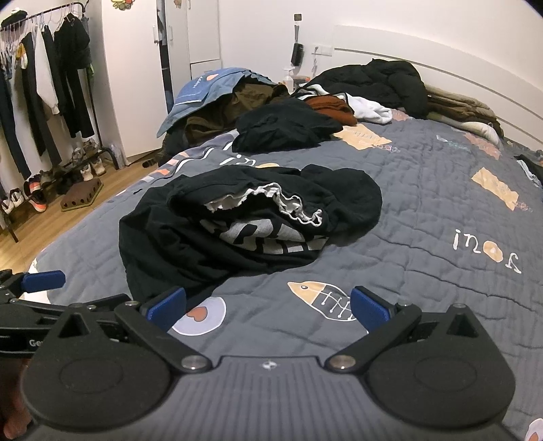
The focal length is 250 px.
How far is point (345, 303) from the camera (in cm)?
30.8
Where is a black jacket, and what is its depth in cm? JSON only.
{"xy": [172, 241], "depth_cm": 31.1}
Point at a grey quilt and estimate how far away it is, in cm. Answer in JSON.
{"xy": [459, 231], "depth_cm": 40.5}
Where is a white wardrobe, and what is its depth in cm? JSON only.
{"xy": [131, 84], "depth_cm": 133.9}
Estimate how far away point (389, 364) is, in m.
0.051
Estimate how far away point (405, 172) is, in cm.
58.1
